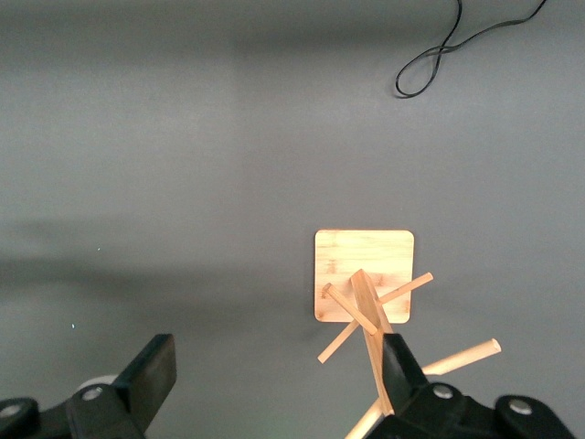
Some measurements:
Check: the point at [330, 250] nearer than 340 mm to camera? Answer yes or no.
No

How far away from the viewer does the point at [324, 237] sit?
583 mm

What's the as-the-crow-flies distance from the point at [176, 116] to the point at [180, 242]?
211 mm

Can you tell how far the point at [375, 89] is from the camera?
550 mm

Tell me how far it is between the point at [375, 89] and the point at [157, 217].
416 mm

